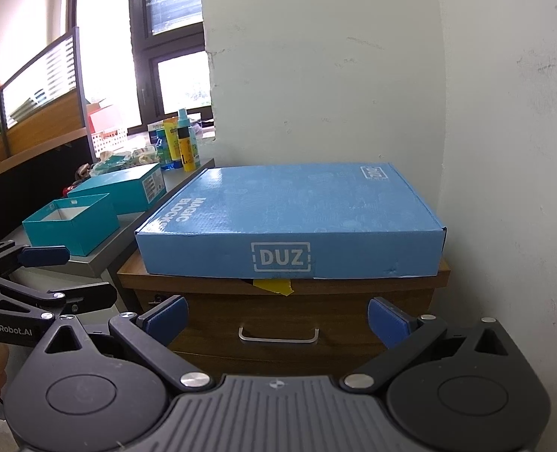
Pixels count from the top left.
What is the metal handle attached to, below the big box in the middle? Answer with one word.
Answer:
Drawer
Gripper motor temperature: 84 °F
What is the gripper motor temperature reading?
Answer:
The gripper motor temperature is 84 °F.
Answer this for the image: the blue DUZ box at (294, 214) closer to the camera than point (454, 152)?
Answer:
Yes
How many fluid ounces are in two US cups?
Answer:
There are 16 US fluid ounces in two US cups.
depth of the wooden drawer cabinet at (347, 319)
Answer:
12.7 in
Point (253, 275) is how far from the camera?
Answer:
11.3 in
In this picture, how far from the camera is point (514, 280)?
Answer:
12.7 in
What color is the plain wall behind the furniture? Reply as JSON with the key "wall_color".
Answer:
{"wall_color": "white"}
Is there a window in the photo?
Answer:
Yes, there is a window with a dark frame at the upper left.
